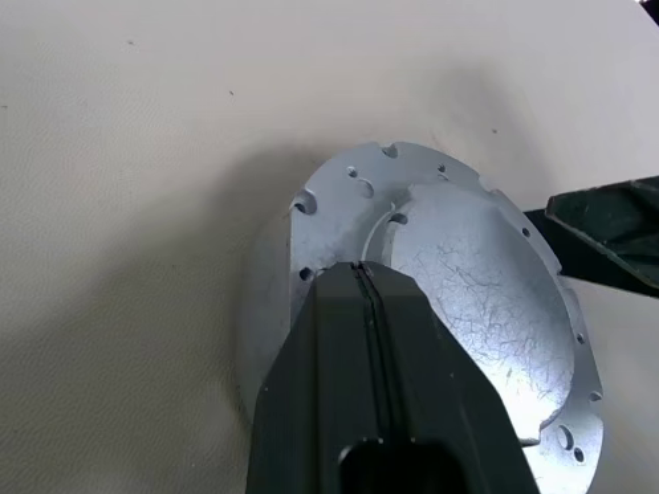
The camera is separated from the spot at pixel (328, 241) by 10.7 centimeters.
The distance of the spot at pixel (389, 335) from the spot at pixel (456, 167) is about 8.4 centimeters.
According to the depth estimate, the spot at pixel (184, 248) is 12.2 centimeters from the camera.
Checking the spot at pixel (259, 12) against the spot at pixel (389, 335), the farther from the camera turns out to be the spot at pixel (259, 12).
